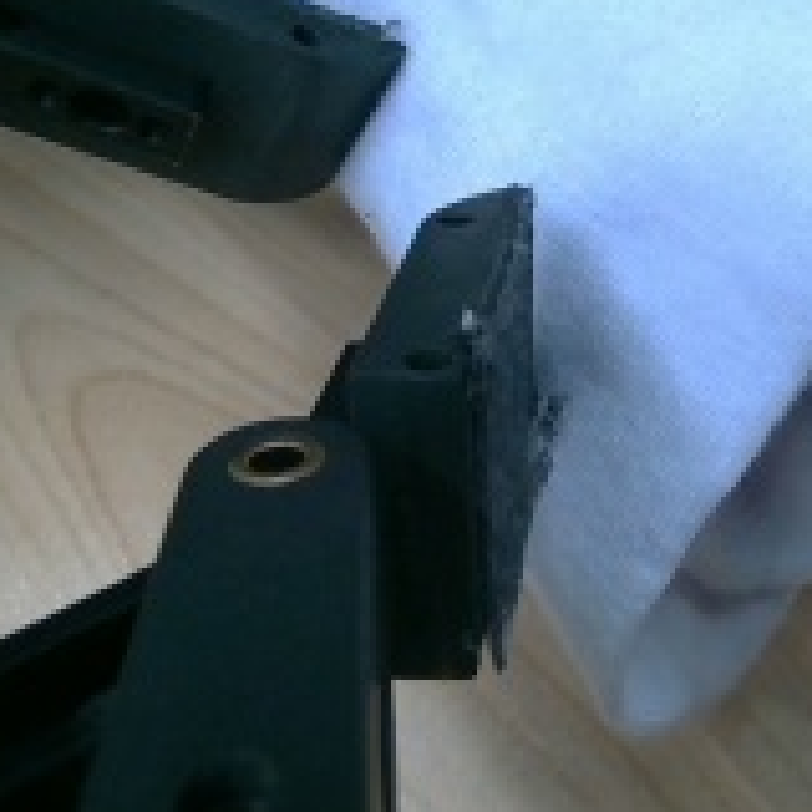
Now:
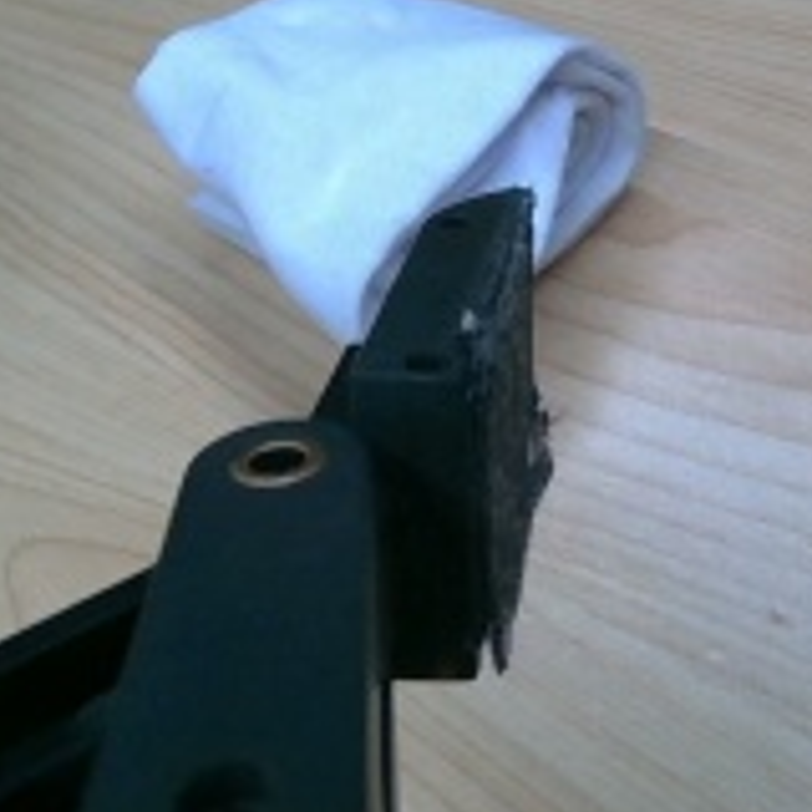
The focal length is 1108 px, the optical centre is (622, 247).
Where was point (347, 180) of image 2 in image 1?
out of view
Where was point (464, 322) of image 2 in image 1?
on the gripper
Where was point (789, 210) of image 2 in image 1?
out of view
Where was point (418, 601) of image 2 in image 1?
on the gripper
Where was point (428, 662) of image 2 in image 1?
on the gripper
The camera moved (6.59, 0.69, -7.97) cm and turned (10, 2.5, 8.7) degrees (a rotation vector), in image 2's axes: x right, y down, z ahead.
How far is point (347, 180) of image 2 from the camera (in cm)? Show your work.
Match in image 1: out of view, so can't triangulate
Depth ≈ 19.4 cm
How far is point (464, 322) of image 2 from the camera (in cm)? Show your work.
Match in image 1: it moves with the camera, so can't triangulate
Depth ≈ 7.7 cm
